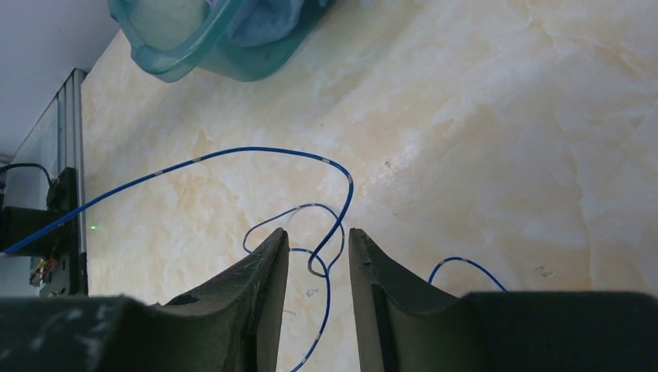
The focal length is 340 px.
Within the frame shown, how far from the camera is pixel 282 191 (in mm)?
258

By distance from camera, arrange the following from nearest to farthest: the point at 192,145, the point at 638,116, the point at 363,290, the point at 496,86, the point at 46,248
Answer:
the point at 363,290 → the point at 638,116 → the point at 496,86 → the point at 192,145 → the point at 46,248

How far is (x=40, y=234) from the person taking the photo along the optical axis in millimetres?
427

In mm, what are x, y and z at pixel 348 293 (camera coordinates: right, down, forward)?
(12, 66, 210)

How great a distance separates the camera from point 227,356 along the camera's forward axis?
60mm

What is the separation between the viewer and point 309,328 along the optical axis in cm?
22.0

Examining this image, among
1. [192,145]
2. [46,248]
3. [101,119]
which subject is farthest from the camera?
[101,119]

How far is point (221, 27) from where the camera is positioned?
207mm

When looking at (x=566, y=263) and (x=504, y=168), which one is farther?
(x=504, y=168)

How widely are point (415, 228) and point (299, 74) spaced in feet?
0.520

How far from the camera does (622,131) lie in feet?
0.491

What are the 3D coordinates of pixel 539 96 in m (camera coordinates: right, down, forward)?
(0.109, -0.048, 0.172)

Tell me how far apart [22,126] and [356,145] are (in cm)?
75.4

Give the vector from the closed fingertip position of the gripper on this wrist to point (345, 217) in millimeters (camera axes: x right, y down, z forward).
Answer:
(15, -1, 73)

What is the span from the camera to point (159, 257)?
0.333m

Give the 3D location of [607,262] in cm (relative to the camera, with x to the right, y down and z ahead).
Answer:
(12.1, 3.2, 14.4)

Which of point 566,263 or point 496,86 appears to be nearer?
point 566,263

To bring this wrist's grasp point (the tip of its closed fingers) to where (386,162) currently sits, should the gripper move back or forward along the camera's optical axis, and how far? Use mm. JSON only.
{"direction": "forward", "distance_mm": 64}

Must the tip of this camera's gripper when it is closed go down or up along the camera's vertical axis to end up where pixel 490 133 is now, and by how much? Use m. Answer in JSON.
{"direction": "up", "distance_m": 0.050}

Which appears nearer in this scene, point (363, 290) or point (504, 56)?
point (363, 290)

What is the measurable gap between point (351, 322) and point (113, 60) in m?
0.534

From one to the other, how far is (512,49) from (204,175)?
26.6 cm

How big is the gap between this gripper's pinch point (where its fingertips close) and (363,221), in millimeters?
70

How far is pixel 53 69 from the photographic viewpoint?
581 millimetres

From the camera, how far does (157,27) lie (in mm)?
303

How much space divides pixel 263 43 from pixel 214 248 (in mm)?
181

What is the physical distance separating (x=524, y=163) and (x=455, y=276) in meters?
0.068
